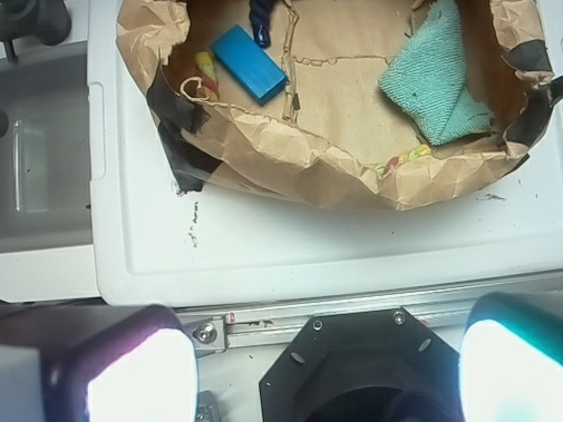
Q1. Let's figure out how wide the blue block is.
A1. 0.031 m.

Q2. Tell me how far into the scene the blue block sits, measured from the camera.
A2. 0.292 m.

